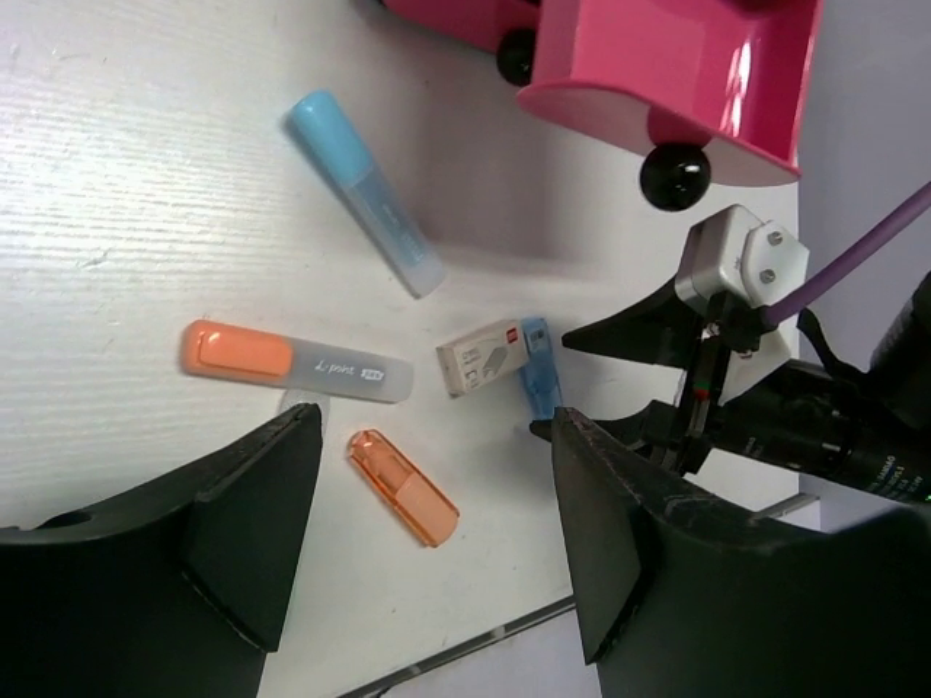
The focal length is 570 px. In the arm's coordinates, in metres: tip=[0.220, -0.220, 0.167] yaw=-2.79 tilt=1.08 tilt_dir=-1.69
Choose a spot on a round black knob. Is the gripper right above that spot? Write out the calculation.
Round black knob: at (677, 167)
Going straight down, the gripper lands at: (232, 394)
Gap right in the image: about 0.135 m
Gap up in the image: about 0.098 m
Image right, in the arm's axes = (cos(yaw), sin(yaw)) = (cos(-2.79), sin(-2.79)) = (-0.939, -0.344)
Image up, in the arm's axes = (-sin(yaw), cos(yaw)) = (0.344, -0.939)
Move = gap right * image right + gap up * image up = 0.135 * (-0.939, -0.344) + 0.098 * (0.344, -0.939) = (-0.093, -0.138) m
New position = tip + move = (0.220, -0.220) + (-0.093, -0.138) = (0.127, -0.358) m
Distance to move = sqrt((-0.093)^2 + (-0.138)^2) = 0.166 m
Lined up (within 0.02 m)? 0.166 >= 0.02, so no
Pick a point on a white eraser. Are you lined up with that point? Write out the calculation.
White eraser: at (489, 352)
Going straight down, the gripper lands at: (232, 394)
Gap right in the image: about 0.146 m
Gap up in the image: about 0.022 m
Image right, in the arm's axes = (cos(yaw), sin(yaw)) = (cos(-2.79), sin(-2.79)) = (-0.939, -0.344)
Image up, in the arm's axes = (-sin(yaw), cos(yaw)) = (0.344, -0.939)
Move = gap right * image right + gap up * image up = 0.146 * (-0.939, -0.344) + 0.022 * (0.344, -0.939) = (-0.130, -0.071) m
New position = tip + move = (0.220, -0.220) + (-0.130, -0.071) = (0.090, -0.291) m
Distance to move = sqrt((-0.130)^2 + (-0.071)^2) = 0.148 m
Lined up (within 0.02 m)? 0.148 >= 0.02, so no
